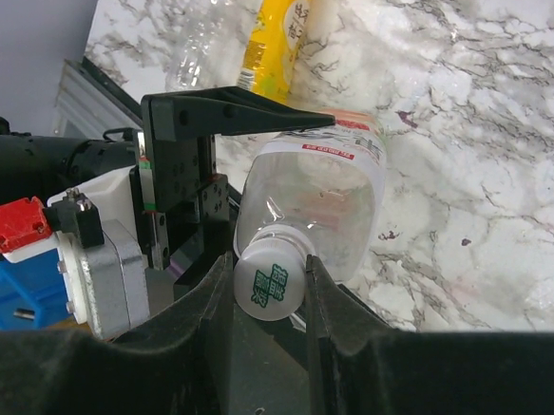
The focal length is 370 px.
Where along the depth axis is the whitish cap near 266,286, counting from the camera?
1) 5.7 centimeters 2) 13.8 centimeters 3) 8.9 centimeters 4) 3.7 centimeters
-> 2
Please estimate how far the whitish cap near 266,286 lies from the yellow bottle near 279,32.
1) 10.5 centimeters 2) 32.5 centimeters 3) 22.3 centimeters 4) 15.3 centimeters
-> 2
the depth at the yellow bottle near 279,32?
1) 23.3 centimeters 2) 38.6 centimeters
-> 2
From the camera, how far is pixel 371,17?
1) 39.9 centimeters 2) 71.5 centimeters
-> 1
which one closer to camera, pixel 488,164 or pixel 347,205?
1) pixel 347,205 2) pixel 488,164
-> 1
Camera-to-pixel 252,276 range?
1) 22.3 centimeters 2) 58.5 centimeters 3) 36.1 centimeters 4) 13.8 centimeters
-> 4
Kindly provide the distance between pixel 199,292 and pixel 293,366.
1) 74.1 centimeters 2) 32.2 centimeters 3) 21.2 centimeters 4) 48.8 centimeters
-> 4
